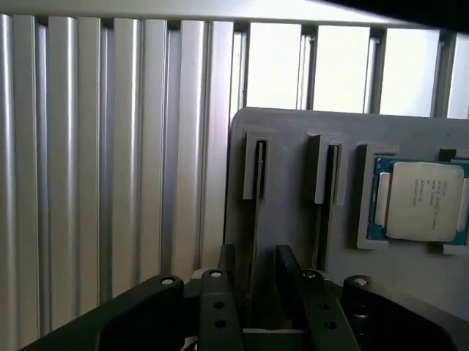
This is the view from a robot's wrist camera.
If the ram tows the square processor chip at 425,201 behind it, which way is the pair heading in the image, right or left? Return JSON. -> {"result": "left"}
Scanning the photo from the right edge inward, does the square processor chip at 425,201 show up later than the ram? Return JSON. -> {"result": "no"}
